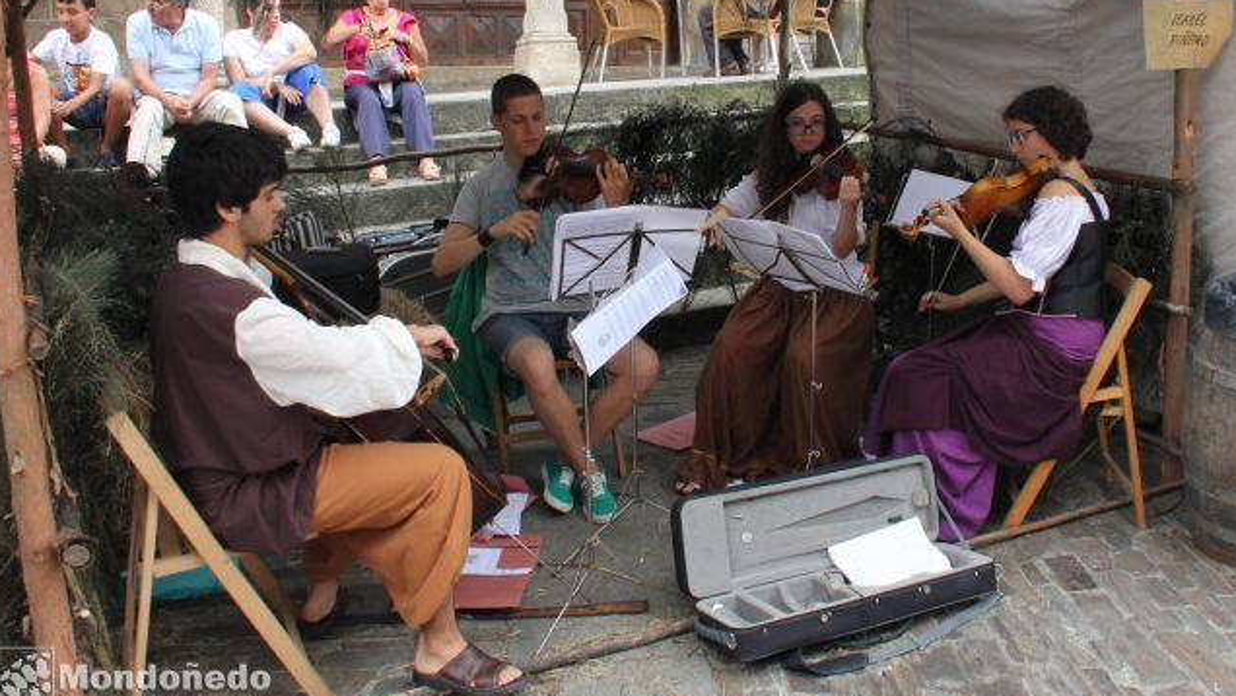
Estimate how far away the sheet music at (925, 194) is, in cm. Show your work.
Opposite edges: (940, 174), (916, 232)
Actual size ≈ 25.1 cm
Size in the image = √((940 - 916)² + (232 - 174)²) = 63 px
Focal length ≈ 1170 px
Distance from the camera = focal length × actual size / size in the image = 1170 × 25.1 / 63 = 466.1 cm
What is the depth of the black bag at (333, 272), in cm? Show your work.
Opposite edges: (281, 250), (373, 315)
Actual size ≈ 39.5 cm
Size in the image = √((373 - 281)² + (315 - 250)²) = 113 px
Distance from the camera = focal length × actual size / size in the image = 1170 × 39.5 / 113 = 409.0 cm
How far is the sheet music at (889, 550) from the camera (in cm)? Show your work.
Opposite edges: (842, 575), (934, 542)
Actual size ≈ 28.7 cm
Size in the image = √((934 - 842)² + (575 - 542)²) = 98 px
Distance from the camera = focal length × actual size / size in the image = 1170 × 28.7 / 98 = 342.6 cm
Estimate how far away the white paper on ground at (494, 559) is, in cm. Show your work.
Opposite edges: (465, 560), (534, 564)
Actual size ≈ 22.1 cm
Size in the image = √((534 - 465)² + (564 - 560)²) = 69 px
Distance from the camera = focal length × actual size / size in the image = 1170 × 22.1 / 69 = 374.7 cm
